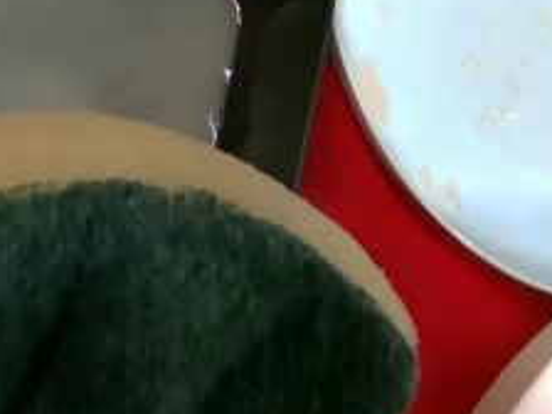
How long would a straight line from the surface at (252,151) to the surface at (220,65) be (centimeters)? Somewhere around 2.9 centimeters.
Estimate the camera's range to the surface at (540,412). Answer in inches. About 9.8 inches from the camera.
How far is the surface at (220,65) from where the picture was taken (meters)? Maybe 0.215 meters.
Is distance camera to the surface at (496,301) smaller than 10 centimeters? no
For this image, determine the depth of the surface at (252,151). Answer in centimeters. It's 20.1 centimeters away.
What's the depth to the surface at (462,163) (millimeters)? Its depth is about 239 millimeters.
